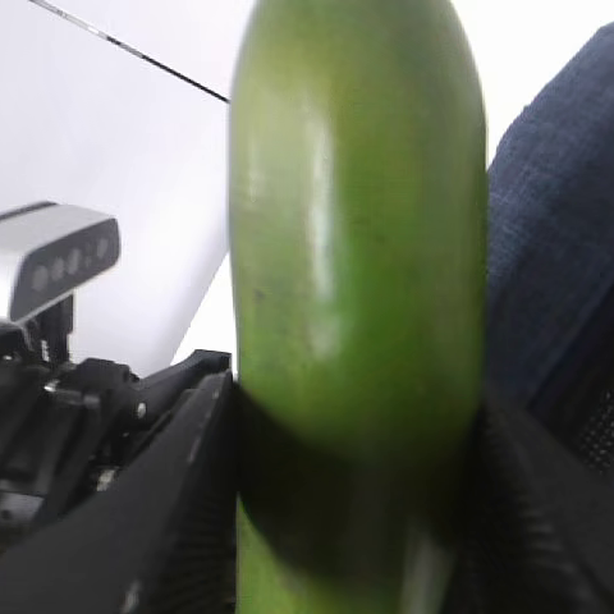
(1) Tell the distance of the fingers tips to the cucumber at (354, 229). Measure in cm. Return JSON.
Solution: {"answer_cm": 5.1}
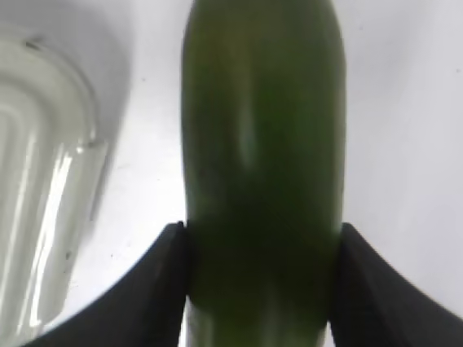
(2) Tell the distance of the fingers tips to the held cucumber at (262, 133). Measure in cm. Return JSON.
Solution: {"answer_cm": 4.9}
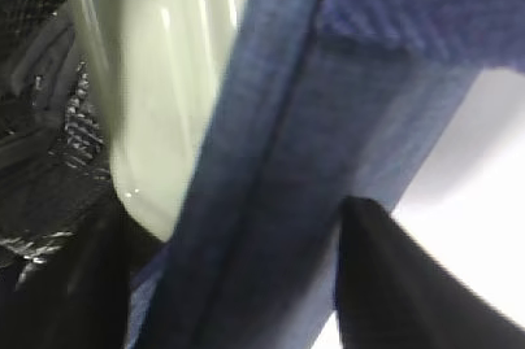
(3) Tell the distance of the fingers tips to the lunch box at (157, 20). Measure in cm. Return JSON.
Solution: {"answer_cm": 7.0}
